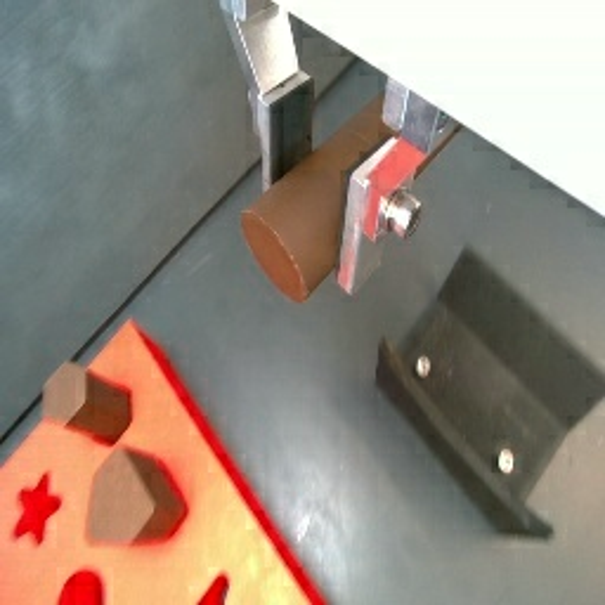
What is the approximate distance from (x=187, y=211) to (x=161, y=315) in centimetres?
8.2

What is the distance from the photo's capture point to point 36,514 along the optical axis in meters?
0.270

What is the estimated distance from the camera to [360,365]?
0.316m

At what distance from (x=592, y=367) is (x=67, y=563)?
1.239 ft

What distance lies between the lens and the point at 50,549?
0.260 m

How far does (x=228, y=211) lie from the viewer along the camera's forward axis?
1.269 feet

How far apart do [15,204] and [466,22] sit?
37.2cm

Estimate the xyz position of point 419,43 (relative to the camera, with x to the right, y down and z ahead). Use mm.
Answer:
(24, -39, 72)

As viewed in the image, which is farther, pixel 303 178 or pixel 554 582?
pixel 554 582

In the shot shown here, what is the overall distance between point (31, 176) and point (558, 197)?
469mm

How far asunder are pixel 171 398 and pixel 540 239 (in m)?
0.328

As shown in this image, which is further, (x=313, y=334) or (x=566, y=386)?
(x=313, y=334)

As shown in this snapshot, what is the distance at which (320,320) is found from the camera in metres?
0.334

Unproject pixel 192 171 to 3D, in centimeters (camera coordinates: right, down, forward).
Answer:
(-10.2, -10.0, 36.8)

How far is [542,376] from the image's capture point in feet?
0.895

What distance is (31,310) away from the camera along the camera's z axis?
1.099 ft

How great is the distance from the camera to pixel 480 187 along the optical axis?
1.146 ft

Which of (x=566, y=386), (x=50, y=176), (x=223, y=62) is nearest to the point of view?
(x=566, y=386)

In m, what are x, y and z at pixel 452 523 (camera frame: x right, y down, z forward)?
(0.115, 0.120, 0.269)

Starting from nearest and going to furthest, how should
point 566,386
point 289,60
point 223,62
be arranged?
point 289,60
point 566,386
point 223,62

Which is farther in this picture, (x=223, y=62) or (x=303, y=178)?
(x=223, y=62)

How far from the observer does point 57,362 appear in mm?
352

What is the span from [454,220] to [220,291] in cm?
22.6
